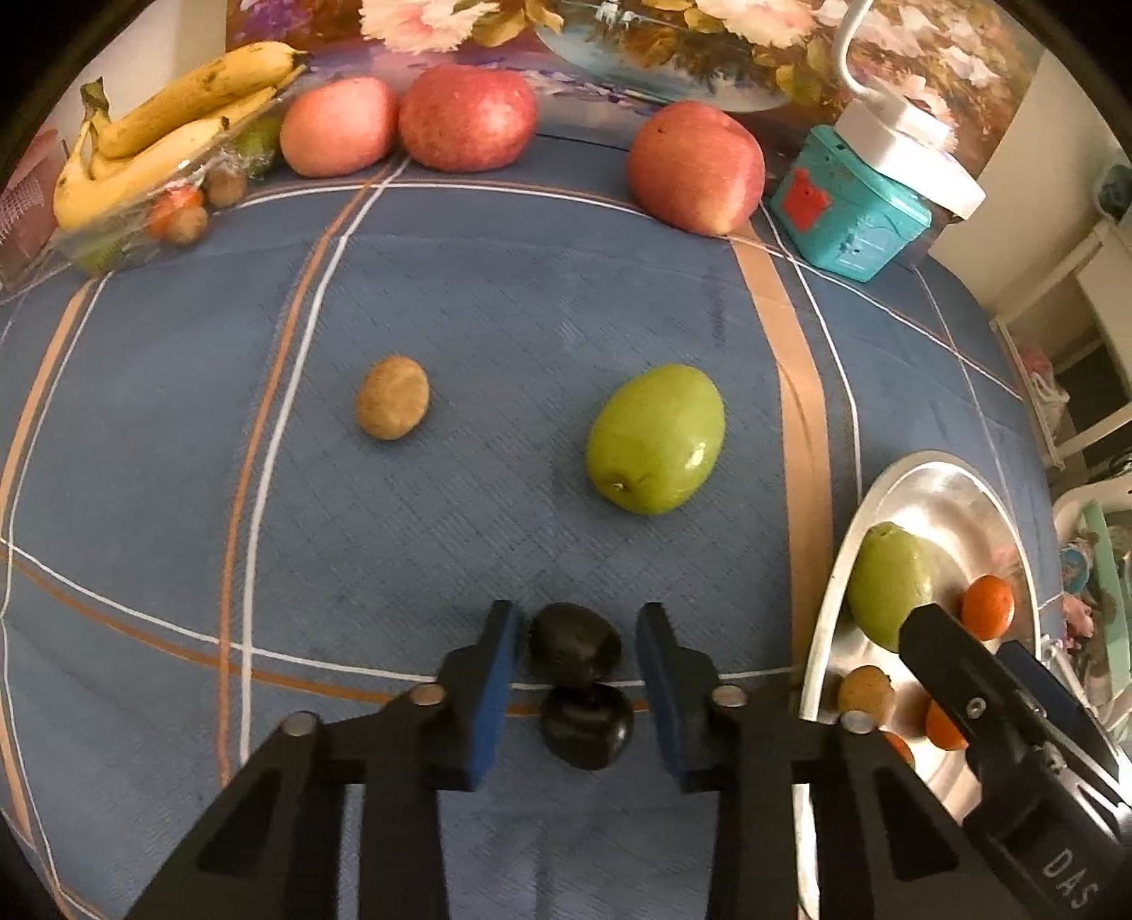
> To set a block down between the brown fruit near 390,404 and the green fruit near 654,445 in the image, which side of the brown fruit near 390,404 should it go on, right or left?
right
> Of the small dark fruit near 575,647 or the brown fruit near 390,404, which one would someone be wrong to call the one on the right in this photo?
the brown fruit
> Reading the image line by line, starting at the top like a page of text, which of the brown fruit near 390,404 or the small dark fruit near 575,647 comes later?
the small dark fruit
